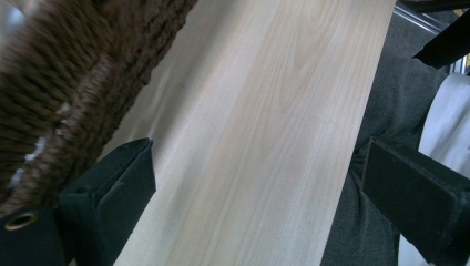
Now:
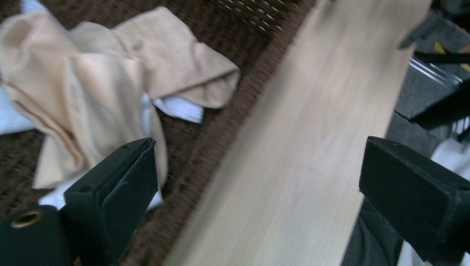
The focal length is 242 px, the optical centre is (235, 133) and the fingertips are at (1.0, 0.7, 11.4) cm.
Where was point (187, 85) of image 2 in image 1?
out of view
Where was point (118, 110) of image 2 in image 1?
out of view
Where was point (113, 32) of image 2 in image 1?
out of view
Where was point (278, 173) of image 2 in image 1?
[238, 118]
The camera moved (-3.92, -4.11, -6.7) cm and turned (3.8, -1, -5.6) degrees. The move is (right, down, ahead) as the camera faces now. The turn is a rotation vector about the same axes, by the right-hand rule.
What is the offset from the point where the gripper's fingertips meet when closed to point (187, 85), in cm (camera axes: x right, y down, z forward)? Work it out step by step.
Same point in image 1: out of view, so can't triangulate
Depth ≈ 22.2 cm
Right of the camera = (x − centre x) × depth / focal length = (187 − 235) × 22.2 / 242 = -4.4 cm
Down from the camera = (y − centre y) × depth / focal length = (85 − 133) × 22.2 / 242 = -4.4 cm
Offset = (right, down, depth) − fingertips = (-4.4, -4.4, 22.2) − (1.0, 0.7, 11.4) = (-5.4, -5.1, 10.8) cm
Between the fingers? no
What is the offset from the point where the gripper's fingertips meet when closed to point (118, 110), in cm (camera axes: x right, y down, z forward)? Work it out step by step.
Same point in image 1: out of view, so can't triangulate
Depth ≈ 20.0 cm
Right of the camera = (x − centre x) × depth / focal length = (118 − 235) × 20.0 / 242 = -9.7 cm
Down from the camera = (y − centre y) × depth / focal length = (110 − 133) × 20.0 / 242 = -1.9 cm
Offset = (right, down, depth) − fingertips = (-9.7, -1.9, 20.0) − (1.0, 0.7, 11.4) = (-10.7, -2.6, 8.6) cm
Between the fingers? no
